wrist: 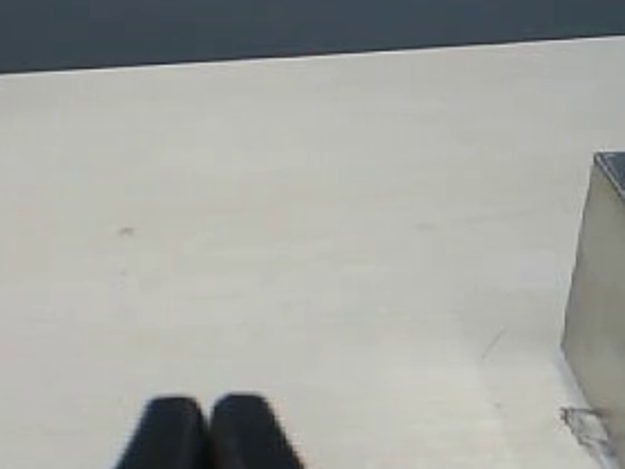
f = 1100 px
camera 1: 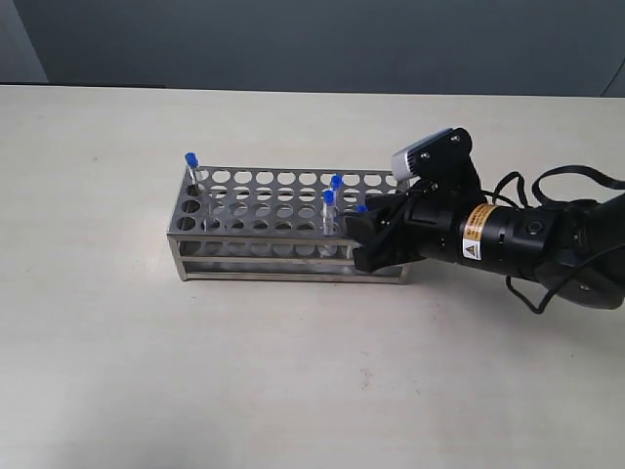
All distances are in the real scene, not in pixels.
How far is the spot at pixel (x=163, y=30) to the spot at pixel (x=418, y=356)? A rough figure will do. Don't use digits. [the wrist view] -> twenty-four inches
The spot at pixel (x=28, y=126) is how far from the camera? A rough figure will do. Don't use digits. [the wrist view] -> twenty-five inches
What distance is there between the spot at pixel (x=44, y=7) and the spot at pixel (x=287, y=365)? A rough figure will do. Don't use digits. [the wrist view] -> twenty-five inches
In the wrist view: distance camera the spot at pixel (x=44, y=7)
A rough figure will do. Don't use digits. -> thirty-eight inches
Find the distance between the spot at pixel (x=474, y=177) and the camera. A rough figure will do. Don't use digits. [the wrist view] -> twenty-three inches
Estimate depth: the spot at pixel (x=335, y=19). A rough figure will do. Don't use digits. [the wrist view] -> forty inches
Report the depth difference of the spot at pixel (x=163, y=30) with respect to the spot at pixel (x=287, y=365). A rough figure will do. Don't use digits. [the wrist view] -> twenty-two inches
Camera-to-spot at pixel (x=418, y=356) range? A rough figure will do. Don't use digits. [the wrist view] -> eighteen inches
